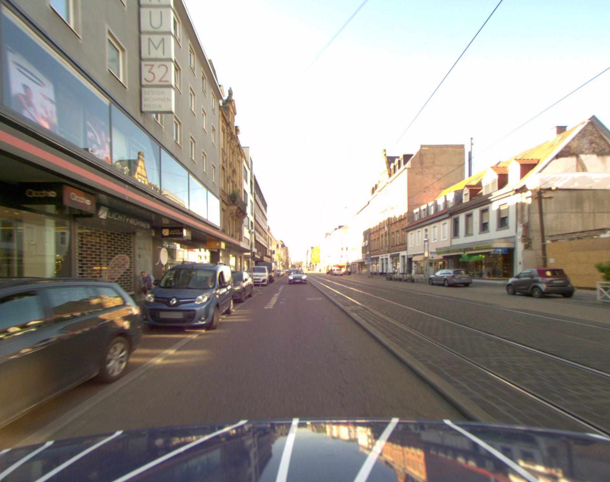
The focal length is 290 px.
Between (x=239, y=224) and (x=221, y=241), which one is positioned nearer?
(x=221, y=241)

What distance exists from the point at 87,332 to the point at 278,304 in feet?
34.6

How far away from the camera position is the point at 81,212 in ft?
22.6

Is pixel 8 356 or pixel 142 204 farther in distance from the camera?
pixel 142 204

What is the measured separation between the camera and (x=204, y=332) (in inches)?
280

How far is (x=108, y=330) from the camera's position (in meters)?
3.81

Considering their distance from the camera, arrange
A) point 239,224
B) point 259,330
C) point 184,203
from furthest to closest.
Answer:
1. point 239,224
2. point 184,203
3. point 259,330

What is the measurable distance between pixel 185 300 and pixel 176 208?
819 centimetres

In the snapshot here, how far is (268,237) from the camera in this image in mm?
71289

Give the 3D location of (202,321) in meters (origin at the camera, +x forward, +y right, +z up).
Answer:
(6.81, -2.56, -1.93)

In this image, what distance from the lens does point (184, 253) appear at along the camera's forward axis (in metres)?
17.2

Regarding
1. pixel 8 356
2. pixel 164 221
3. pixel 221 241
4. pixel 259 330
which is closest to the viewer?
pixel 8 356

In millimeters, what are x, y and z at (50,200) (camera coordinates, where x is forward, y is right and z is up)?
(6138, -5486, 859)

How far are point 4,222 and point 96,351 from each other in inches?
309

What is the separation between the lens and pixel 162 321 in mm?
6560

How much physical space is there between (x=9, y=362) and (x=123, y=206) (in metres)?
6.74

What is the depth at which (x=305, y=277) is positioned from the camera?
30.6 metres

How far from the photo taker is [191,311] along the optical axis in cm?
676

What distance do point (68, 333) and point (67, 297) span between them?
60 cm

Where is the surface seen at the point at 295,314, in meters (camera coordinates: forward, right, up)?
(10.66, -0.51, -2.72)

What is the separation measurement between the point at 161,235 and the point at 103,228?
11.1 feet

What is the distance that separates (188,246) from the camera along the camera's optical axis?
17473 mm

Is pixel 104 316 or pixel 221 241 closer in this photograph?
pixel 104 316
